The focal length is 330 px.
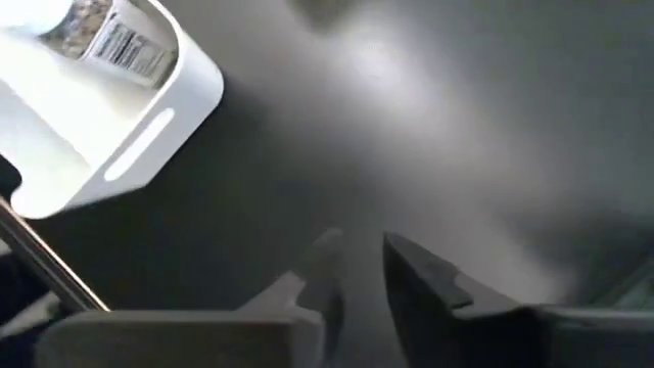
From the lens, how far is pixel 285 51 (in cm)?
25.0

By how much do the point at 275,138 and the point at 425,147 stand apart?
4.53 inches

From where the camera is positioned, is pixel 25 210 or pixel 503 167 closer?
pixel 25 210

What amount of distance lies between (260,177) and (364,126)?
90 millimetres

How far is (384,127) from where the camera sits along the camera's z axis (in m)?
0.252

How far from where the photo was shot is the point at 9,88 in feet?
0.853

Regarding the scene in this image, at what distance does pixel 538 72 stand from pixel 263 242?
0.245m

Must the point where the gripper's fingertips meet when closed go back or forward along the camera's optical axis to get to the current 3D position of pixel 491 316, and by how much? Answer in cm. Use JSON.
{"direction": "back", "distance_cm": 5.3}

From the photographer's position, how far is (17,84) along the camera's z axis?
26.0 centimetres

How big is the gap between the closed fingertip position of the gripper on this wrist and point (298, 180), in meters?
0.156

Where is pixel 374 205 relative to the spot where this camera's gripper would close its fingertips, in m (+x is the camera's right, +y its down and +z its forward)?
(0.023, -0.004, 0.149)

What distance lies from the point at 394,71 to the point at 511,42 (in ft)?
0.287

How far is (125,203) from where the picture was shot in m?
0.266

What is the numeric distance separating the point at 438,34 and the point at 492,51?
0.041m

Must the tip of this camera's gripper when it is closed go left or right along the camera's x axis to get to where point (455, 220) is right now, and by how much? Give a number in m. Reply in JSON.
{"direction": "right", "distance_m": 0.085}

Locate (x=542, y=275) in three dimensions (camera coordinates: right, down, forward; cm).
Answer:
(16.4, 6.9, 25.7)

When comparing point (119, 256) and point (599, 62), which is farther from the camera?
point (119, 256)

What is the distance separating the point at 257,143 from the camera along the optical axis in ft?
0.845

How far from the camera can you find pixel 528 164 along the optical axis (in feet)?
0.821

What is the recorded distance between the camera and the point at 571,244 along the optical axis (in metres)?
0.254

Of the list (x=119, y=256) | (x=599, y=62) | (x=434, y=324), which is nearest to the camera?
(x=434, y=324)

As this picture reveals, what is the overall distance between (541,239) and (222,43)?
28.7 cm

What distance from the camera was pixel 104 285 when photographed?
27.3 cm

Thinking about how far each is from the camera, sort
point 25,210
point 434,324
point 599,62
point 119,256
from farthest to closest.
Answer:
1. point 119,256
2. point 599,62
3. point 25,210
4. point 434,324

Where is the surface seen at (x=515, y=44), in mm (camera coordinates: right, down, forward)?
(136, -105, 243)

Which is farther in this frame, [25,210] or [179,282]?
[179,282]

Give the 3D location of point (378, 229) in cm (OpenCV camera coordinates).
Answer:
(3.7, 3.3, 26.0)
